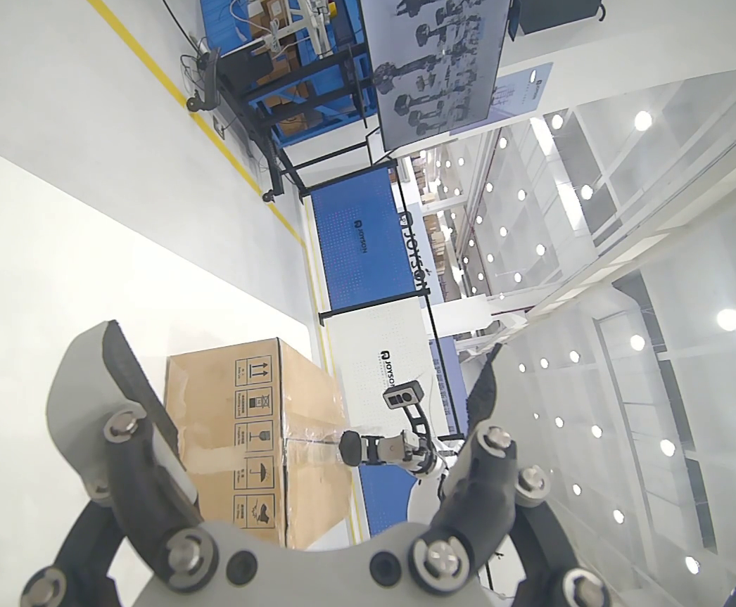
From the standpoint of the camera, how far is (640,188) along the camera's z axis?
408.9 centimetres

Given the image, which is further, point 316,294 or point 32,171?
point 316,294

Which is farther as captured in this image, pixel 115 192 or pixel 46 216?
pixel 115 192

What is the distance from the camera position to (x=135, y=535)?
0.054m

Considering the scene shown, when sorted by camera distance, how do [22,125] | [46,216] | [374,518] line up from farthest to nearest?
[374,518], [22,125], [46,216]

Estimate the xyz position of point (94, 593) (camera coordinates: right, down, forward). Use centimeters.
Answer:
(-5.6, 6.1, 5.4)

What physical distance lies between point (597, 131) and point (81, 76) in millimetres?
5029

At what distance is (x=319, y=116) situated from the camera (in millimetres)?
2975

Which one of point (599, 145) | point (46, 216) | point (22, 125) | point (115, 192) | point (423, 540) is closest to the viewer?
point (423, 540)

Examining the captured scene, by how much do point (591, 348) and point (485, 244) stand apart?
248.5 cm

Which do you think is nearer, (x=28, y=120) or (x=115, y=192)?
(x=28, y=120)

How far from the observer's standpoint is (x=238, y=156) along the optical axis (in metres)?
2.392

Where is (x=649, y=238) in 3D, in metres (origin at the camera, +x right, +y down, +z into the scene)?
(3.061, -0.711, 4.012)

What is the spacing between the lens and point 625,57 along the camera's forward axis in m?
2.956

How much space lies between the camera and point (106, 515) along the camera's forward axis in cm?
6.7

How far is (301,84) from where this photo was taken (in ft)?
8.605

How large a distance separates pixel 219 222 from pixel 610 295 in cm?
505.1

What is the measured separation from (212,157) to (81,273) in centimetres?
198.7

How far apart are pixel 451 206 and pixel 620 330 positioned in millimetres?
3173

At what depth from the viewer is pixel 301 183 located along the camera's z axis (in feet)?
12.649

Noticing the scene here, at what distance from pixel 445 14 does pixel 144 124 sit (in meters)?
1.696

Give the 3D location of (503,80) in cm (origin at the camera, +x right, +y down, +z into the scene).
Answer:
(111.3, -183.9, 300.9)

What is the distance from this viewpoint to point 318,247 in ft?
12.382
